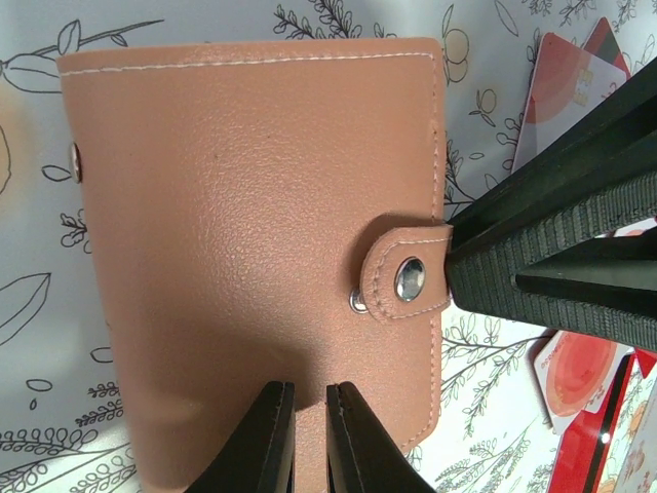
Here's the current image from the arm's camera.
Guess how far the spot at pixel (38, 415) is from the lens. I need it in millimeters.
83 mm
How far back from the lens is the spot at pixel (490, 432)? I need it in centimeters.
17.5 cm
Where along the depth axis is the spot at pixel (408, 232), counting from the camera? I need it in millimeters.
96 mm
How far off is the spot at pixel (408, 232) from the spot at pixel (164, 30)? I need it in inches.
2.4 in
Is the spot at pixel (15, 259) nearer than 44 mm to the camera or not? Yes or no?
no
